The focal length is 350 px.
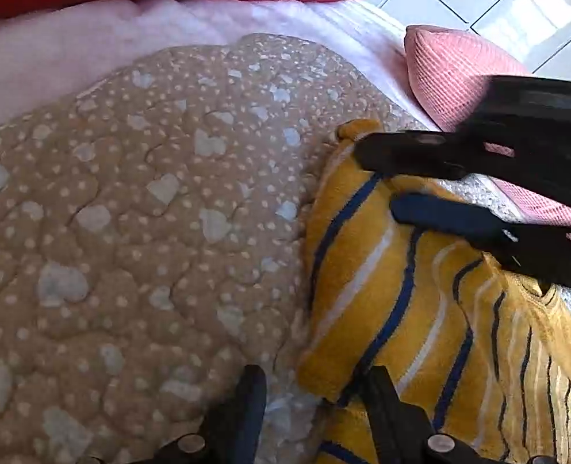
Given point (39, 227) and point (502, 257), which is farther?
point (502, 257)

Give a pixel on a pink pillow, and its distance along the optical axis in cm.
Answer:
[455, 69], 34.5 cm

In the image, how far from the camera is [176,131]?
0.162 m

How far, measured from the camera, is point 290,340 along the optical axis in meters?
0.130

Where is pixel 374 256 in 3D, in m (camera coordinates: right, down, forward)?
(0.039, 0.011, 0.153)

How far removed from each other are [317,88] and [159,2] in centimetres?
16.3

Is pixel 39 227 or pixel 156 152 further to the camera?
pixel 156 152

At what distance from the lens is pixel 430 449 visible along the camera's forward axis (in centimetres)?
6.6

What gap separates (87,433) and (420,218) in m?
0.167

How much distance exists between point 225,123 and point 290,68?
0.132 metres

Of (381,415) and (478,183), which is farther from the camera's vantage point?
(478,183)

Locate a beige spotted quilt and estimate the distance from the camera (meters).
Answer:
[87,265], 0.103 meters

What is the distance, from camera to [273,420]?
10.7 centimetres

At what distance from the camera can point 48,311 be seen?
8.7cm

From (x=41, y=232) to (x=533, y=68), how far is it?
7.256 feet

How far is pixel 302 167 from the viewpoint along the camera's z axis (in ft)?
0.662

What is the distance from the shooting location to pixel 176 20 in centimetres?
24.1

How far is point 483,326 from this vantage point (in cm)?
17.7

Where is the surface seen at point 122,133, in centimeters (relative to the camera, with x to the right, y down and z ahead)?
(-7.3, -4.6, 14.4)
